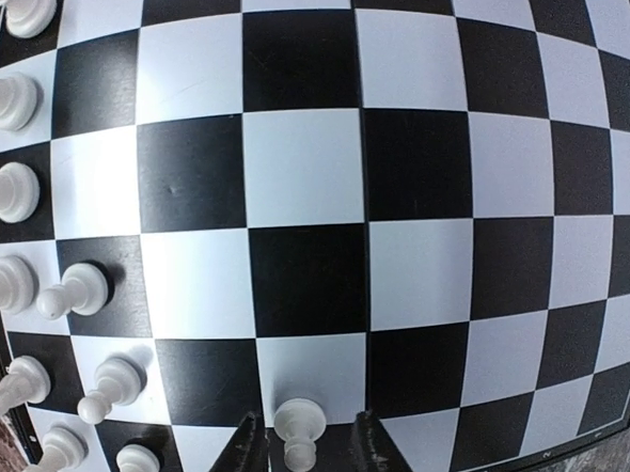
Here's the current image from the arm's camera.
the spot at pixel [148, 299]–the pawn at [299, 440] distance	59 millimetres.
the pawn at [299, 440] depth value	90 millimetres.
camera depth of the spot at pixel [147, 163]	94 millimetres.
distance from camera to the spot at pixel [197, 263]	98 millimetres.
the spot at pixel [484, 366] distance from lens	106 millimetres.
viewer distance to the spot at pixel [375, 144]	97 millimetres.
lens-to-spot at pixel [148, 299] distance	98 millimetres.
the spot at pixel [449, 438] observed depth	109 millimetres.
